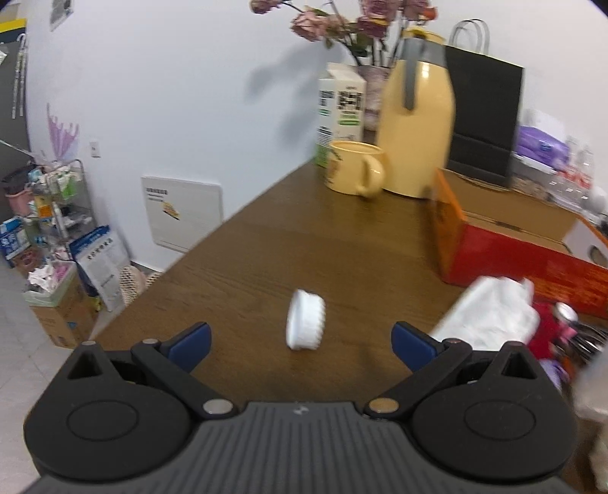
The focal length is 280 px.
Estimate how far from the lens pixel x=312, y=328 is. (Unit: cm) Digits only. 18
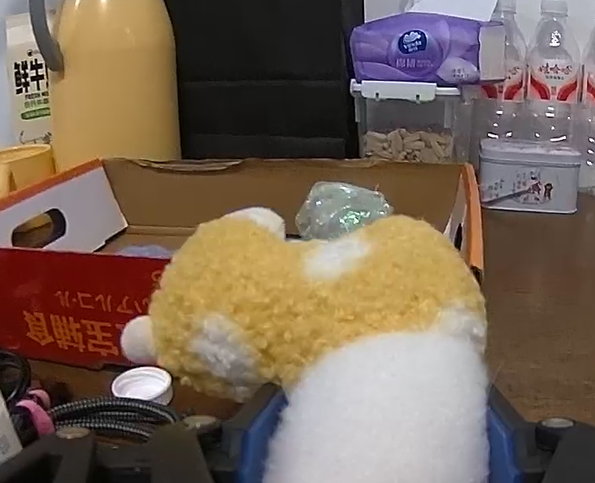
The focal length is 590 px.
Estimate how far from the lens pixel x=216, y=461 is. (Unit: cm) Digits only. 10
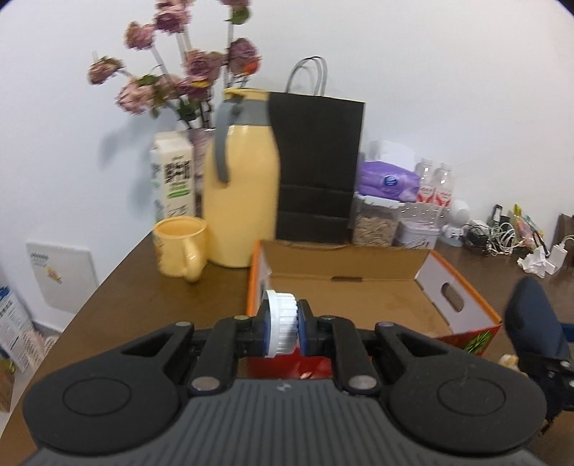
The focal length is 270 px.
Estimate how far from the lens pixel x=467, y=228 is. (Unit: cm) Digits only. 68
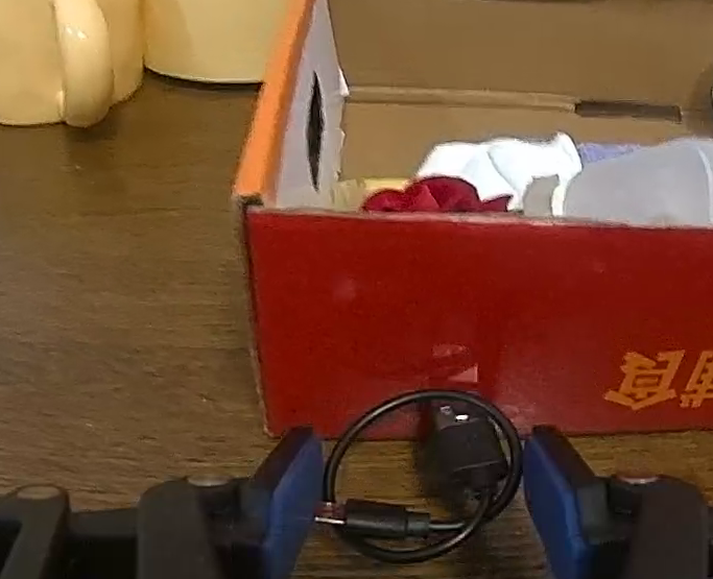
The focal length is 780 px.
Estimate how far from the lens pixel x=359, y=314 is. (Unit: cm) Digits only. 17
